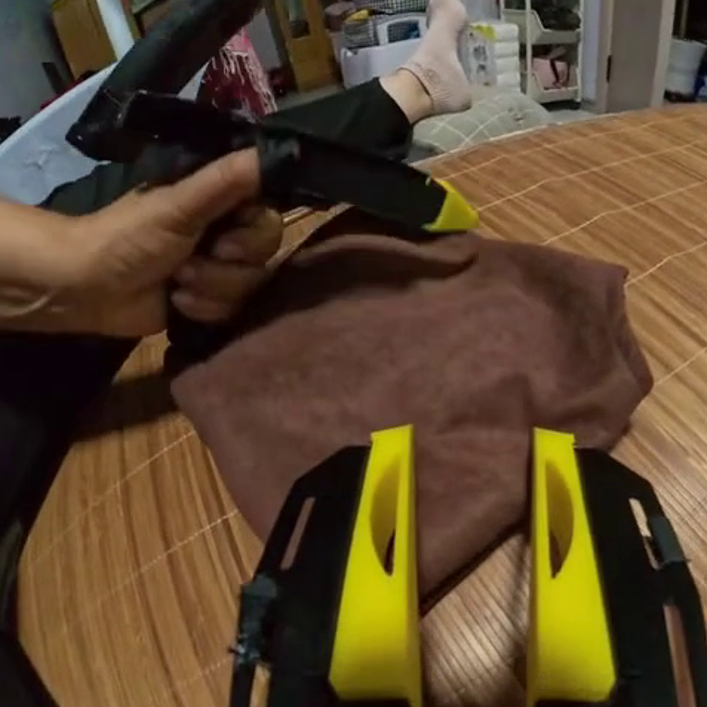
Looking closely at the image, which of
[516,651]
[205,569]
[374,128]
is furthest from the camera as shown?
[374,128]

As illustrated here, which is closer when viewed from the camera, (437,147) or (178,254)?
(178,254)

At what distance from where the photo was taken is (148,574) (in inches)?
8.48

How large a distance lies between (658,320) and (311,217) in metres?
0.31

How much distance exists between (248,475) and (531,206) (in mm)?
301

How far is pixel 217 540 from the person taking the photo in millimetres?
214

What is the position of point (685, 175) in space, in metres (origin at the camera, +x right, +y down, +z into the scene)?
(0.317, -0.208, 0.321)

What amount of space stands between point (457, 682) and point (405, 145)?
677mm

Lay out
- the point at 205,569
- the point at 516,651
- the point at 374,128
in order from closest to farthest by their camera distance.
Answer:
the point at 516,651, the point at 205,569, the point at 374,128

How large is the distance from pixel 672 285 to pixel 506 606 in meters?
0.24

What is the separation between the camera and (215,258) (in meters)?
0.22

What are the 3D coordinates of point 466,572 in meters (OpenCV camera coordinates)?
(0.046, 0.095, 0.159)

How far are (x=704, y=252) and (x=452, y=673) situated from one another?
0.34 meters

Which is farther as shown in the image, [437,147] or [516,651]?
[437,147]

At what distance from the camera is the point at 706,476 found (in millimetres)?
143

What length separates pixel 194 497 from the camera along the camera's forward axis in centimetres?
23.8

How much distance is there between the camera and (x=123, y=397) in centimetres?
33.1

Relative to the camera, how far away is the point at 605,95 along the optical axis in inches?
75.46

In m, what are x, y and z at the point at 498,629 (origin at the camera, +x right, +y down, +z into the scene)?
(0.055, 0.113, 0.138)

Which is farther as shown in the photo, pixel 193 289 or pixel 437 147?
pixel 437 147

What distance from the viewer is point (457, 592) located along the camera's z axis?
0.509 ft

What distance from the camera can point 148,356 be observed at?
0.35m

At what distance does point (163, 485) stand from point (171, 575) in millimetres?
61
